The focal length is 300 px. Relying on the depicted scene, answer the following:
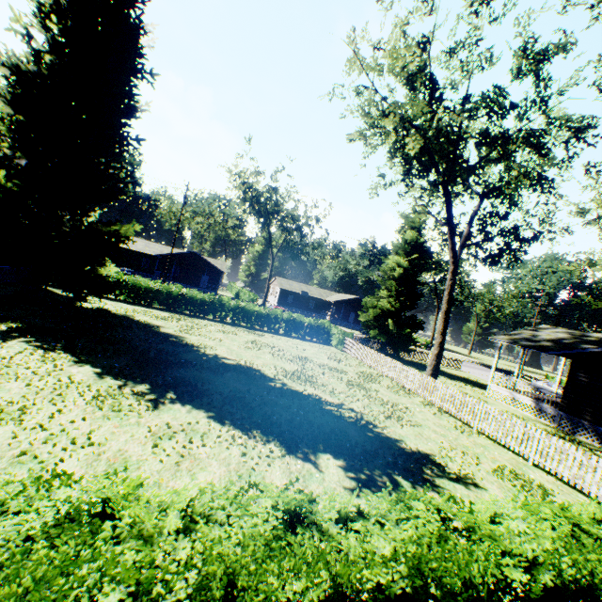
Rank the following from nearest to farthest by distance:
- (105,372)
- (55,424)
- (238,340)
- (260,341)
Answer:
1. (55,424)
2. (105,372)
3. (238,340)
4. (260,341)

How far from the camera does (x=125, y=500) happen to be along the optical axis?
289 cm

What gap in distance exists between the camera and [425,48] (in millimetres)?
14578

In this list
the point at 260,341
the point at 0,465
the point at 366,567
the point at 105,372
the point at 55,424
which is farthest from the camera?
the point at 260,341

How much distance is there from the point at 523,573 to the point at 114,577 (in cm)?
413

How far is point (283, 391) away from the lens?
41.0 ft

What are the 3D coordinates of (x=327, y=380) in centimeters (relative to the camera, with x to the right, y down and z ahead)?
(143, 425, 1611)

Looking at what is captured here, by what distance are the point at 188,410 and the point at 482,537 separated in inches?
293

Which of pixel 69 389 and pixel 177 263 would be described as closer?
pixel 69 389

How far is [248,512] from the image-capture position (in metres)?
3.18

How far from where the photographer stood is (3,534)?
235cm

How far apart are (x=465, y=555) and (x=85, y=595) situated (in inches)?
147

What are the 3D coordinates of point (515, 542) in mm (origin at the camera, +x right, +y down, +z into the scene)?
(2693, 3023, 3771)

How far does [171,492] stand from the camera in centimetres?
306

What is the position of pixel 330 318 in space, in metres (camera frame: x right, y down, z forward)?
(6.00, 3.52, 60.91)

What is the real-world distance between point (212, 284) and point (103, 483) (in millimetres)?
54413

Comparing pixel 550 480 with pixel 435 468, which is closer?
pixel 435 468

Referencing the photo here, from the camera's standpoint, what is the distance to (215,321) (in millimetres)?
26375

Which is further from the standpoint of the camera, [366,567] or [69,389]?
[69,389]

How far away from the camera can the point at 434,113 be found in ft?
52.8

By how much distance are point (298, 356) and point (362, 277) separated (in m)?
56.7

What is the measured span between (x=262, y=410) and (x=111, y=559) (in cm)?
797

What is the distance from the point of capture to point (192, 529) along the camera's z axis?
286cm
